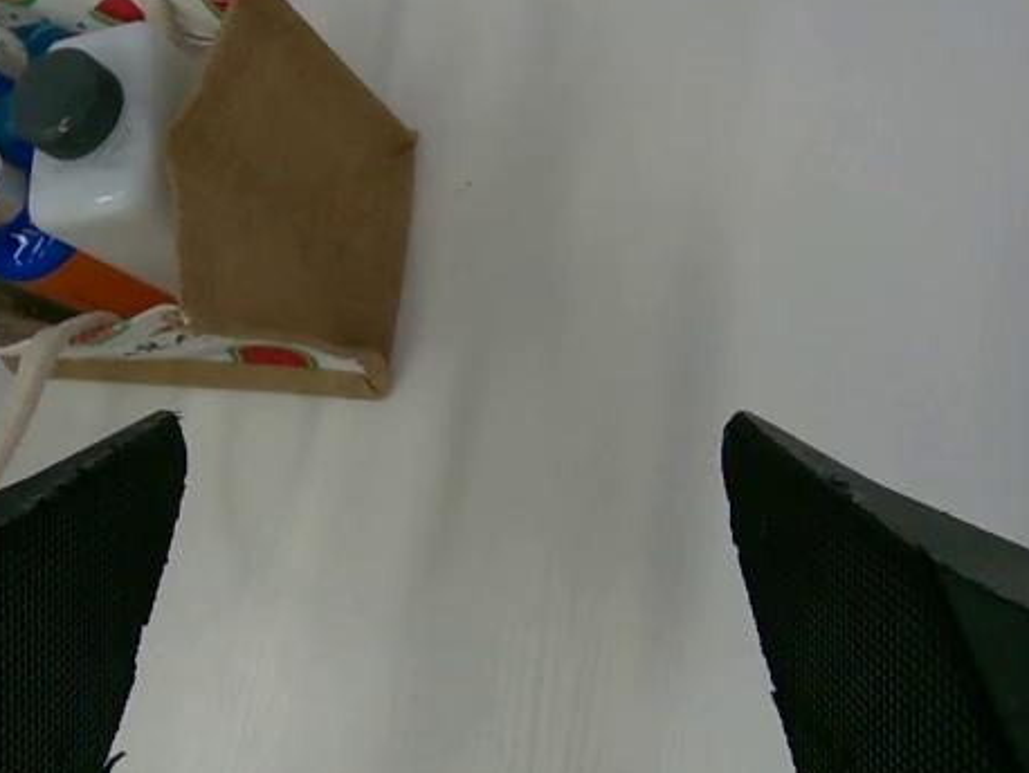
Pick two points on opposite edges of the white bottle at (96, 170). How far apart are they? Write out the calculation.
True size ≈ 7.9 cm
Edge pixels: (88, 253), (111, 29)
Size in the image = sqrt((111 - 88)^2 + (253 - 29)^2) = 225 px
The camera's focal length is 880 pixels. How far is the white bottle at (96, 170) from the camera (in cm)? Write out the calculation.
Distance = focal length * true size / size in the image = 880 * 7.9 / 225 = 30.9 cm
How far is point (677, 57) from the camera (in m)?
0.423
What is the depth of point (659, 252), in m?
0.398
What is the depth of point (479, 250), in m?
0.423
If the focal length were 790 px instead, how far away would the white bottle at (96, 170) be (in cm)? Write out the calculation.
Distance = focal length * true size / size in the image = 790 * 7.9 / 225 = 27.7 cm
